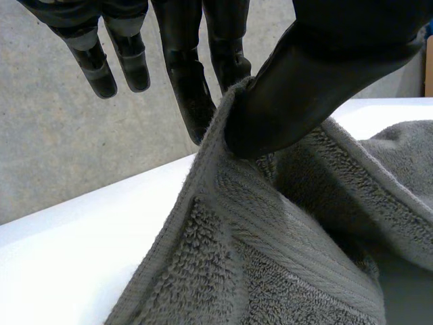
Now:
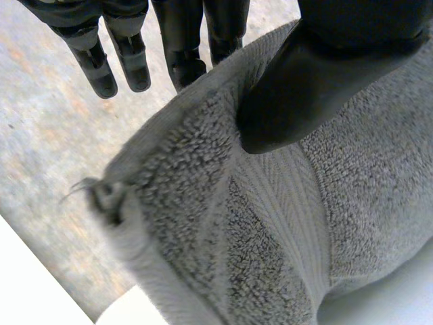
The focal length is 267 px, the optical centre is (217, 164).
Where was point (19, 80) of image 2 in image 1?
out of view
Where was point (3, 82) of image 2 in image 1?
out of view
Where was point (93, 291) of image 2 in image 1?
out of view
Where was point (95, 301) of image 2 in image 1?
out of view
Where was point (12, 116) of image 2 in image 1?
out of view
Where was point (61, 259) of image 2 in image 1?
out of view
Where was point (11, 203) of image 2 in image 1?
out of view
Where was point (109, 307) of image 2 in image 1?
out of view
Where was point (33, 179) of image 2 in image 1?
out of view
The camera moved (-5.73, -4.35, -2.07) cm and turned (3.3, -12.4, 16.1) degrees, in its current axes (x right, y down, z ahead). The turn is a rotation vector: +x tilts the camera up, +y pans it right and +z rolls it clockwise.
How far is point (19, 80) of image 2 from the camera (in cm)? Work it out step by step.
Match in image 1: out of view, so can't triangulate
Depth ≈ 57.3 cm
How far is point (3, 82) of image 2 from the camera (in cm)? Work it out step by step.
Match in image 1: out of view, so can't triangulate
Depth ≈ 56.2 cm
